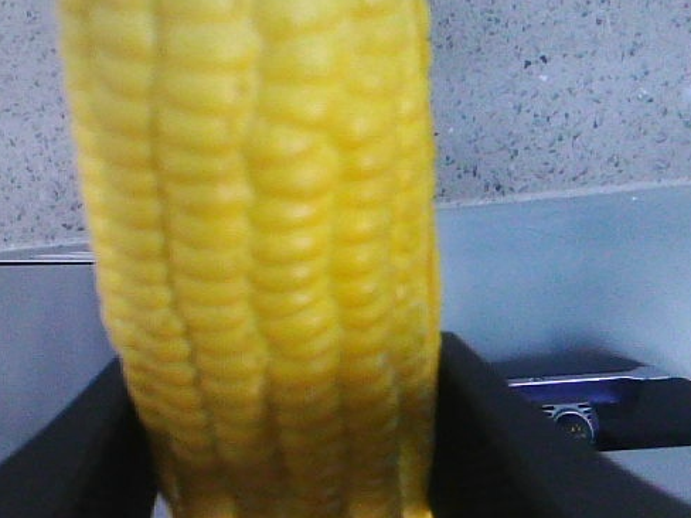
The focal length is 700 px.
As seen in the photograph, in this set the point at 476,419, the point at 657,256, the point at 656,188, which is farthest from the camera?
the point at 657,256

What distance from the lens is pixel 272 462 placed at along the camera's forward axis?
0.094 meters

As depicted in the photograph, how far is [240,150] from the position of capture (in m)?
0.074

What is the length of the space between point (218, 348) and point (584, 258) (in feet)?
3.328

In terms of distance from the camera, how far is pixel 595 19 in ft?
0.814

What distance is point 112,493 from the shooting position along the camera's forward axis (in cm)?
7.7

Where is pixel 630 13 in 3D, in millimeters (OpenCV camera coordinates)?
(98, -85, 248)

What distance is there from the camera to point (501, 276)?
1.033 metres

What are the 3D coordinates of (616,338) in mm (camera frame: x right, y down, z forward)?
(377, 110, 1035)

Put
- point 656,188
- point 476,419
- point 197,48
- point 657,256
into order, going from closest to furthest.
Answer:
1. point 197,48
2. point 476,419
3. point 656,188
4. point 657,256

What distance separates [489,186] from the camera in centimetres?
24.8

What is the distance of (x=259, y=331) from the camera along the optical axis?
8.5cm

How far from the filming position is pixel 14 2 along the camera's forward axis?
0.820ft

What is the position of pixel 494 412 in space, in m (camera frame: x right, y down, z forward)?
(0.019, 0.020, 0.094)

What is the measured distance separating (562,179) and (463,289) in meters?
0.794

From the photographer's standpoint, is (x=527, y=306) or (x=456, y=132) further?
(x=527, y=306)

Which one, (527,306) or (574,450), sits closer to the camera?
(574,450)

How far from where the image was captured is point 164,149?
7.4 centimetres

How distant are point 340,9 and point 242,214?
0.024 metres

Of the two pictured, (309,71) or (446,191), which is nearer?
(309,71)

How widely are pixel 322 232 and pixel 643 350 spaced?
104.9 centimetres

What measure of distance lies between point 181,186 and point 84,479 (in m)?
0.034

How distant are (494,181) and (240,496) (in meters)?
0.176
